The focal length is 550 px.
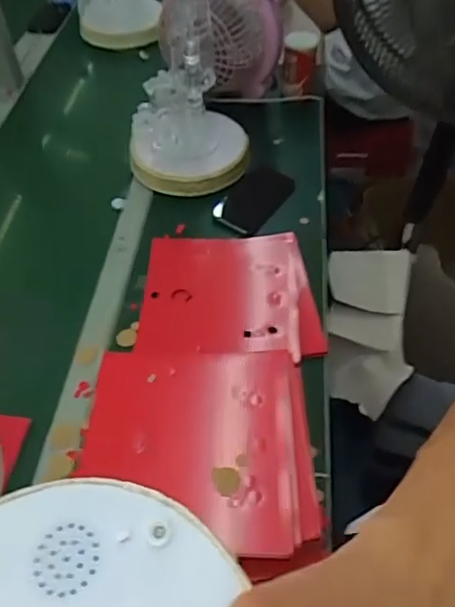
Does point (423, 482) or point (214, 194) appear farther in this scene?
point (214, 194)

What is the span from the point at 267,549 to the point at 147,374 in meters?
0.24

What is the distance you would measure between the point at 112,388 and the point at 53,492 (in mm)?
351

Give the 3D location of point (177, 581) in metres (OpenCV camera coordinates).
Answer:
(-0.024, 0.132, 0.268)

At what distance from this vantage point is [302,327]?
0.74 metres

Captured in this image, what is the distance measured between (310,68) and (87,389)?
0.76 m

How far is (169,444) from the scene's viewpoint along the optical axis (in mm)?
630

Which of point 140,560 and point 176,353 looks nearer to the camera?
point 140,560

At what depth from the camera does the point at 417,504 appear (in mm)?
282

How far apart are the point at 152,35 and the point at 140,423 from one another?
1.03m

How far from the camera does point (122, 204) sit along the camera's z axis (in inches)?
37.55

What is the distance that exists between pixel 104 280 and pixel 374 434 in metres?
0.59

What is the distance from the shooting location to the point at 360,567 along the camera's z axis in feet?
0.81

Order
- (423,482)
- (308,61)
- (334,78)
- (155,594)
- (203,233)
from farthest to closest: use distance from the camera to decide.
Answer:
(334,78) → (308,61) → (203,233) → (423,482) → (155,594)

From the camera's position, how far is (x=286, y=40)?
1.02 m

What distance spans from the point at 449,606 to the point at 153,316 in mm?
574

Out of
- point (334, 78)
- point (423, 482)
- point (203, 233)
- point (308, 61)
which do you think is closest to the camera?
point (423, 482)

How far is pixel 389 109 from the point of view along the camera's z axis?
141.4 centimetres

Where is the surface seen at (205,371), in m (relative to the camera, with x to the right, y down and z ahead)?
(-0.028, 0.084, 0.697)

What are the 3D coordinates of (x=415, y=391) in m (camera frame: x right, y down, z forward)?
(0.306, 0.142, 0.917)

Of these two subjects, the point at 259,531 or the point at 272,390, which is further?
the point at 272,390

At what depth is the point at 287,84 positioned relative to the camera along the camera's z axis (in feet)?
3.59

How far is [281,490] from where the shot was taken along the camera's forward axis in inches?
23.11
